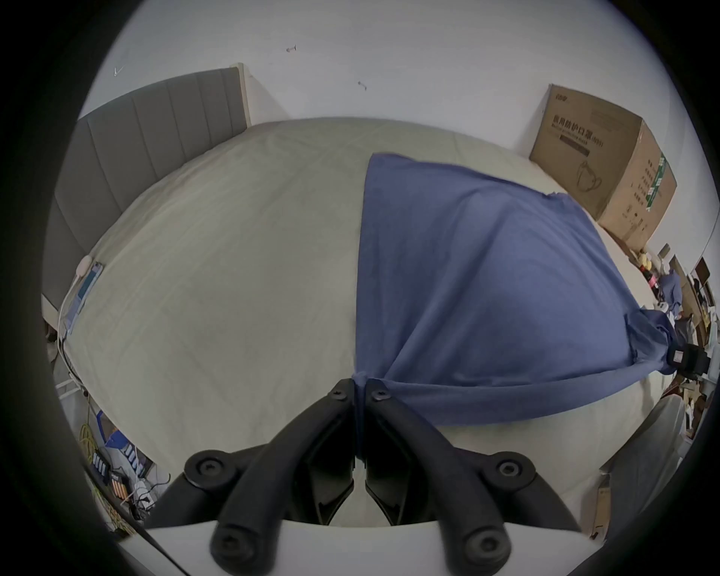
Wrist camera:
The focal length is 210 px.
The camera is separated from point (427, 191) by 29.8 centimetres.
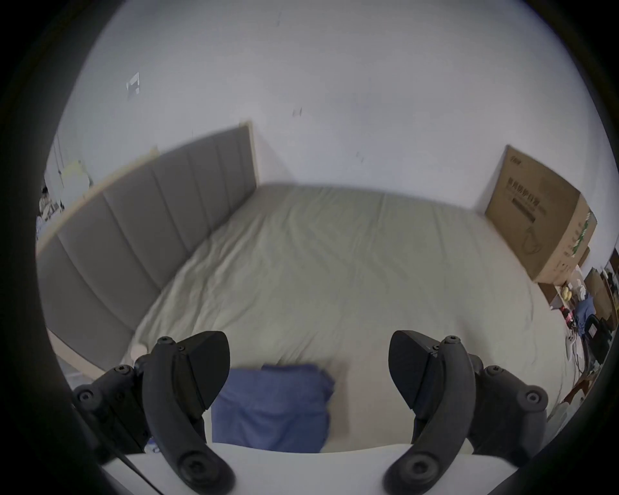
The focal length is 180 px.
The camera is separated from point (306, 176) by 102.2 centimetres.
